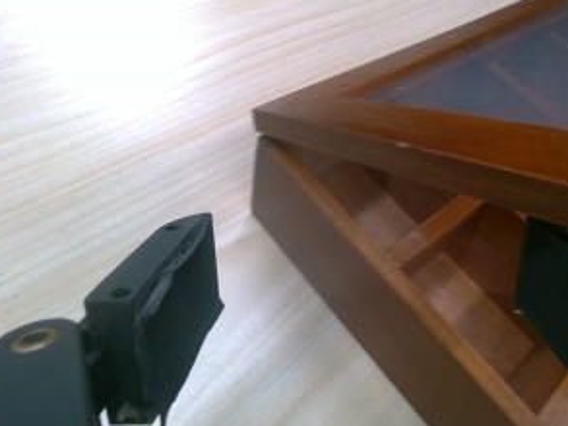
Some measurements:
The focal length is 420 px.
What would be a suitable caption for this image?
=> Gripper beside a compartmented wooden box
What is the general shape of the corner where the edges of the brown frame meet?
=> Angular and pointed
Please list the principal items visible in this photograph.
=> Brown wooden box with clear-paneled lid, black gripper parts, light wood-grain surface
Kindly provide the distance between the lid at <537, 163> and pixel <216, 20>. (in mm) Answer in JSON.
=> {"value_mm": 246}
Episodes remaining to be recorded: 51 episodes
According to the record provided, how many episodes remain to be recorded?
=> There are 51 episodes remaining to be recorded.
